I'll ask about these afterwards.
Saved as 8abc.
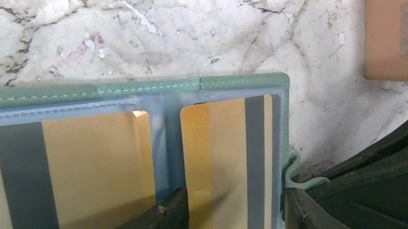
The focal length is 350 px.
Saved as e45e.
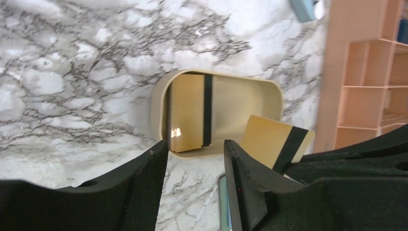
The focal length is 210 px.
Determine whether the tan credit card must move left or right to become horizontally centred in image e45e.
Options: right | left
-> left
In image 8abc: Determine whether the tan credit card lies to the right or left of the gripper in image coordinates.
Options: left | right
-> left
